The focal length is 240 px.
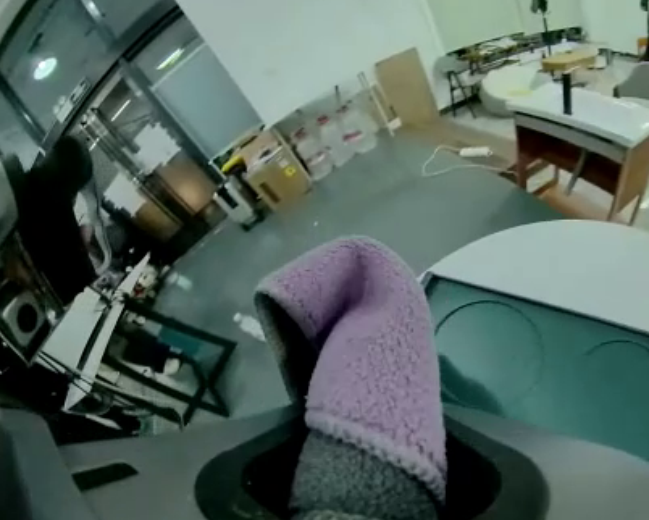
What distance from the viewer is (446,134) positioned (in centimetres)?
222.2

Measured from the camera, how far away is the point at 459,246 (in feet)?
3.58

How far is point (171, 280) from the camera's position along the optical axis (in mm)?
3374

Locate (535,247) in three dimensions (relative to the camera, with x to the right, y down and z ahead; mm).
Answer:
(252, -20, 230)

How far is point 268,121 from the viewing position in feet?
9.23

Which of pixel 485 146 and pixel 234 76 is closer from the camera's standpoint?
pixel 485 146

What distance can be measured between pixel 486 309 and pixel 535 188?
64.29 inches

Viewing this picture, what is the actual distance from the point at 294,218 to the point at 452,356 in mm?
2223

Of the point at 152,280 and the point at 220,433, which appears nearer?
the point at 220,433

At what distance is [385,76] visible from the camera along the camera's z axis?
2.57m

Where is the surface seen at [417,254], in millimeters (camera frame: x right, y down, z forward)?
(481, -34, 1214)

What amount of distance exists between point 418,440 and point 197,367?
1935 millimetres

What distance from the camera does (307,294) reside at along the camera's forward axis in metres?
0.09

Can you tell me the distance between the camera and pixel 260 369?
130.3 cm

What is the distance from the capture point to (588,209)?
90.4 centimetres

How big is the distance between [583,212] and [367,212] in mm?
1398

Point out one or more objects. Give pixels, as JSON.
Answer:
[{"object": "cloth", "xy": [365, 369]}, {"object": "round white table", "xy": [611, 265]}]

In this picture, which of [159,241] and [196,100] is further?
[159,241]
